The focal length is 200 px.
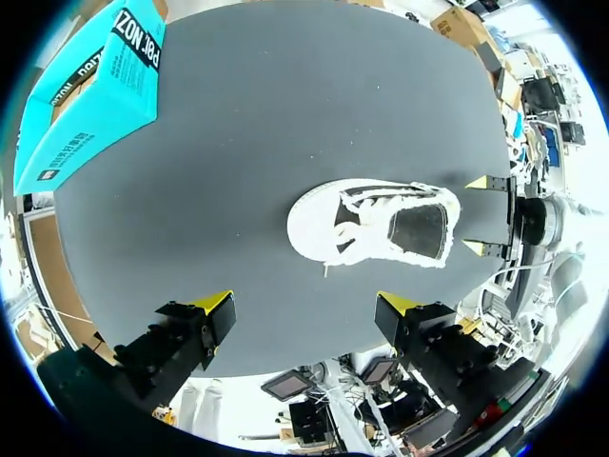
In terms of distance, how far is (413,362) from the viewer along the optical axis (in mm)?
60

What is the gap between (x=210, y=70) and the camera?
0.659 ft

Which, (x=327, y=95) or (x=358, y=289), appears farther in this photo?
(x=358, y=289)

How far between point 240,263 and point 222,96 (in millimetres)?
229

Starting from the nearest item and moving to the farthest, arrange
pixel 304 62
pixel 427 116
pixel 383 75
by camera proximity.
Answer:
pixel 304 62 < pixel 383 75 < pixel 427 116

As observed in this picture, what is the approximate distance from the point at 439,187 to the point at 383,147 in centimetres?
13.2

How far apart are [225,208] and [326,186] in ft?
0.425

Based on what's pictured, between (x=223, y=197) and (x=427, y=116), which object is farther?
(x=427, y=116)

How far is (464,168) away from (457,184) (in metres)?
0.046

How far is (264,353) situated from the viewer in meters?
0.292

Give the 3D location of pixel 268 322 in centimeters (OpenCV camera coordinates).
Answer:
(-5.8, 15.3, 28.1)

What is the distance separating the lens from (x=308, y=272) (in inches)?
10.88

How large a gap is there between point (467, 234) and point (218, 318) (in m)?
0.462

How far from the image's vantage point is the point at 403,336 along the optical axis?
0.231 feet

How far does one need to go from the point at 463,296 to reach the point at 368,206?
1.405 ft

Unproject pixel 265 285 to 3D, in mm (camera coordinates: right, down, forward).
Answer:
(-58, 87, 269)

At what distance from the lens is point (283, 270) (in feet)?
0.884

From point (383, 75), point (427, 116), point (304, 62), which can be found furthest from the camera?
point (427, 116)

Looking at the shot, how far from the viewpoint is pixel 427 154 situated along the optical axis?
0.915 feet

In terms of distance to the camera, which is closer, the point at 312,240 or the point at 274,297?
the point at 312,240

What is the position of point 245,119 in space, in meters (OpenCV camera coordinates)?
(-0.078, -0.133, 0.226)

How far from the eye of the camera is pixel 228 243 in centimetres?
25.0

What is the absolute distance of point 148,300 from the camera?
9.47 inches
